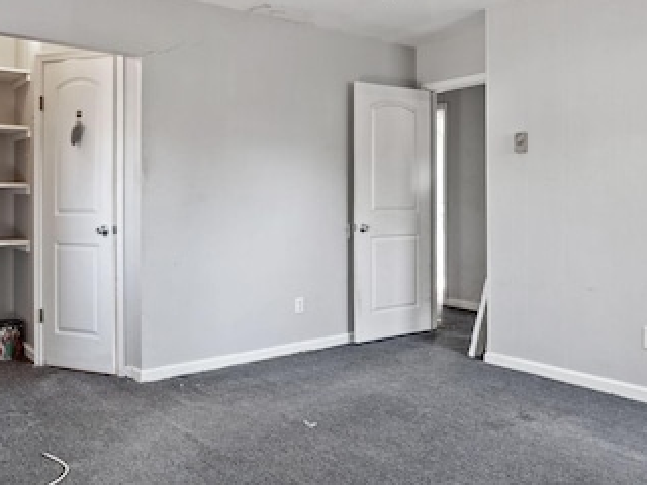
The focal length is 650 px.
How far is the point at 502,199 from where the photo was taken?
4.26 meters

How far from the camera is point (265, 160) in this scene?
4.65 m

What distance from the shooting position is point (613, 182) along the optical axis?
359 centimetres

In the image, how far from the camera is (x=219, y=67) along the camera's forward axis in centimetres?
441

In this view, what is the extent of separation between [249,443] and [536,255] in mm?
2133

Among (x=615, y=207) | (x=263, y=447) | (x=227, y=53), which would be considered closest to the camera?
(x=263, y=447)

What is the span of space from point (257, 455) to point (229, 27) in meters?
2.85

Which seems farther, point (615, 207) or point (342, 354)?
point (342, 354)

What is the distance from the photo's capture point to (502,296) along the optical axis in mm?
4305

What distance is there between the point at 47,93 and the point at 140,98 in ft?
2.94

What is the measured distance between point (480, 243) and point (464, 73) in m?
2.08

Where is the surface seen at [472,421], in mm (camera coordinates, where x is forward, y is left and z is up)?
(3280, -766, -908)

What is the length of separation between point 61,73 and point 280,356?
243 cm

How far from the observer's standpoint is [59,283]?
4.62 metres

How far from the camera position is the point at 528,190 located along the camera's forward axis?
407 cm

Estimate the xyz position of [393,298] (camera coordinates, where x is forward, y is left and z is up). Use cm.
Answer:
(522, -58, -44)

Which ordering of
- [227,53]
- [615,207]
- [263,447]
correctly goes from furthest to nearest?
[227,53], [615,207], [263,447]

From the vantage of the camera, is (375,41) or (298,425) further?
(375,41)

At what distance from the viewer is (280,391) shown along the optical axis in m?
3.90

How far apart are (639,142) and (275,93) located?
2.48 m

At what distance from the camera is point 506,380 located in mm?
3971

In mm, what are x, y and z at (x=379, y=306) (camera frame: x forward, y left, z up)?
(5155, -459, -500)

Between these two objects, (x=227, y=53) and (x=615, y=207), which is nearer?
(x=615, y=207)
